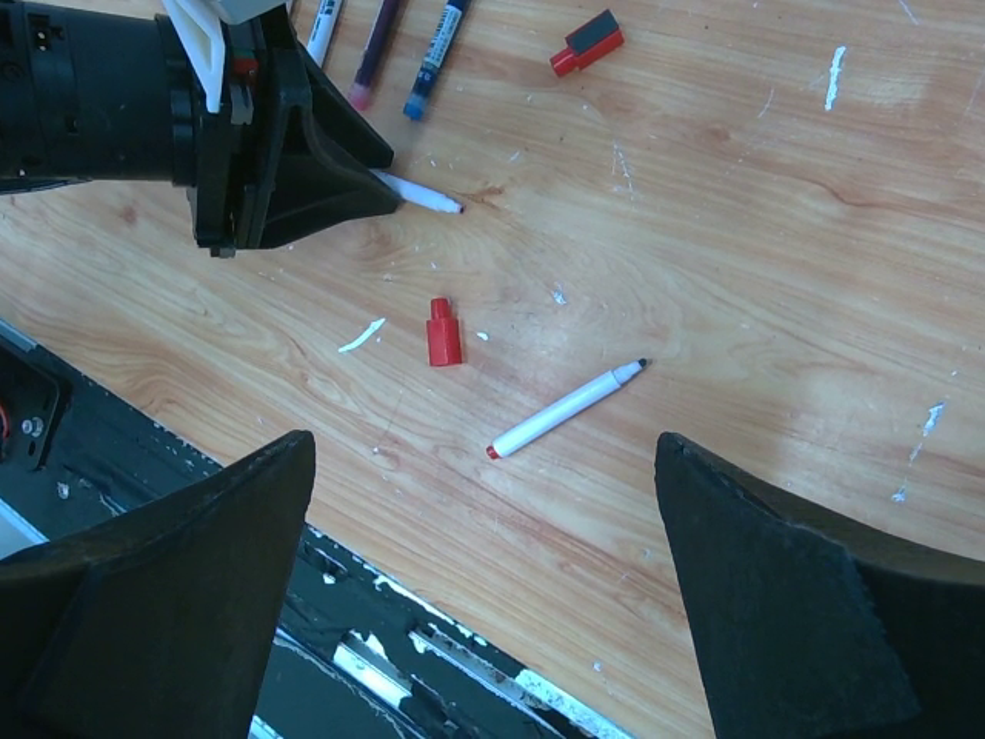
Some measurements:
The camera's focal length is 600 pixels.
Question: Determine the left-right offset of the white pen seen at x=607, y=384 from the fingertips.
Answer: Right 2.3 in.

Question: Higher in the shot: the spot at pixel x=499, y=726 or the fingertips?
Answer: The fingertips.

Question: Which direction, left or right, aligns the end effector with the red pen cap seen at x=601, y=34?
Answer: Right.

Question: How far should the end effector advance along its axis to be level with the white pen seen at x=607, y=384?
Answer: 3.4 in.

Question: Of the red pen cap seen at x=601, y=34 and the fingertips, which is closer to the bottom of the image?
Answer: The fingertips.

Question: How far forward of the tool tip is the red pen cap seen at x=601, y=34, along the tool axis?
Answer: 8.2 in.

